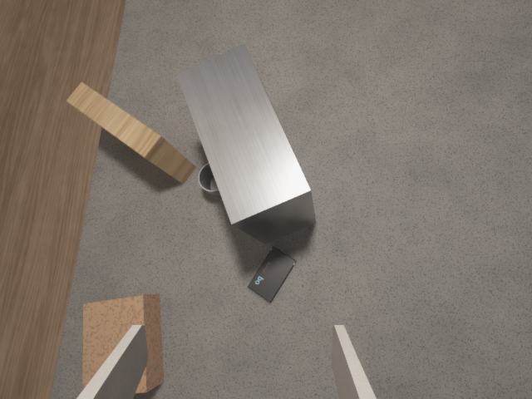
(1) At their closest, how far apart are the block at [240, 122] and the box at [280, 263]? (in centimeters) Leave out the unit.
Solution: 0.6
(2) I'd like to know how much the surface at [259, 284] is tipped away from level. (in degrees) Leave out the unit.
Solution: 0
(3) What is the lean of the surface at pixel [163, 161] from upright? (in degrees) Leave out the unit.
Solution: 0
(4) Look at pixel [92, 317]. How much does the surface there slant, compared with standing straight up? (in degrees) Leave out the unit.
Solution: 90
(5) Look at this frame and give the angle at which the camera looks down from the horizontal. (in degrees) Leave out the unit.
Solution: 73
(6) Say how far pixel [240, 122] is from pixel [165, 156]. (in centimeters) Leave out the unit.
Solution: 12.8
